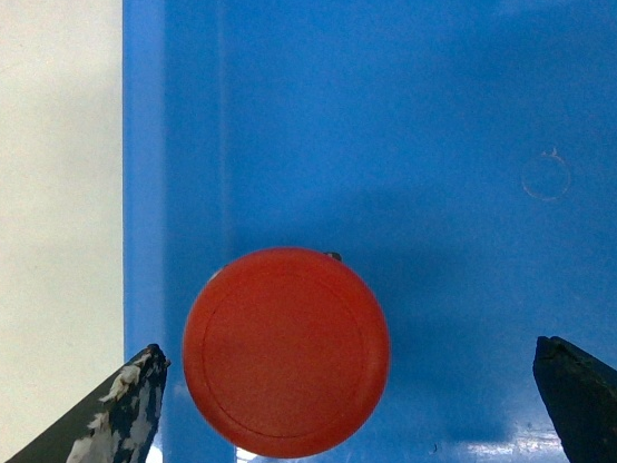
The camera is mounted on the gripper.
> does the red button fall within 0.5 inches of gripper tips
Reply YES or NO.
NO
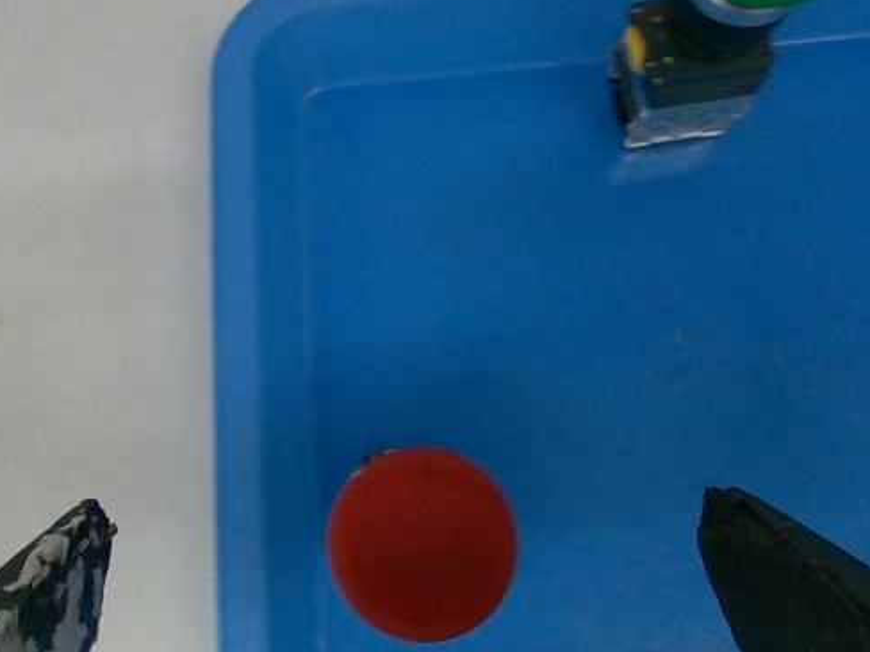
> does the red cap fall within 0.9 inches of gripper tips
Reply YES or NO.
NO
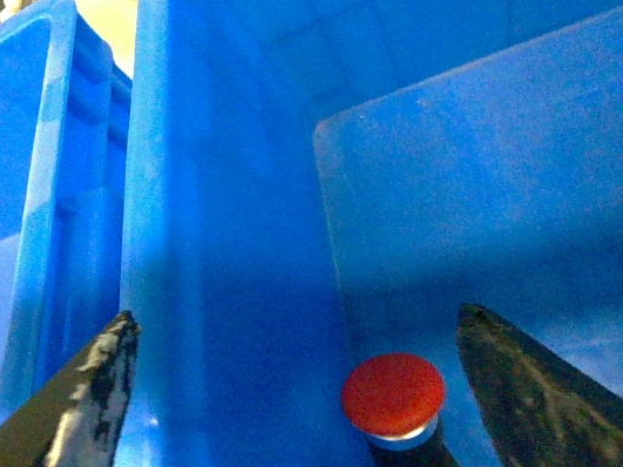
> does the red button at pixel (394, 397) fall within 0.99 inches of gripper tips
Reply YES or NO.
NO
